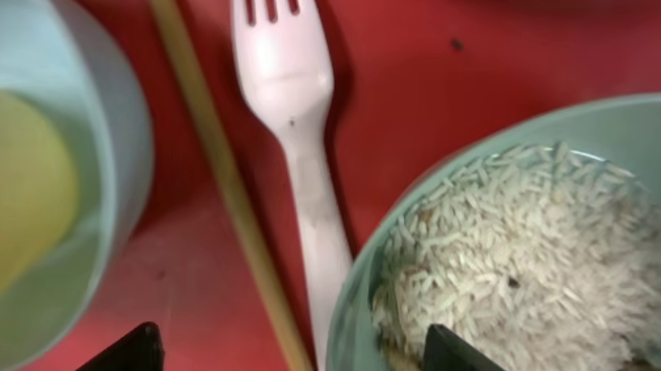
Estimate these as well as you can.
Q: lateral offset of the white fork from the end effector's fingertips.
left 0.1 inches
Would a 1 inch advance of the TCP along its approach vector fall short of the white fork?
yes
My camera shows the white fork; should I move up or down in this frame to point straight at it?
up
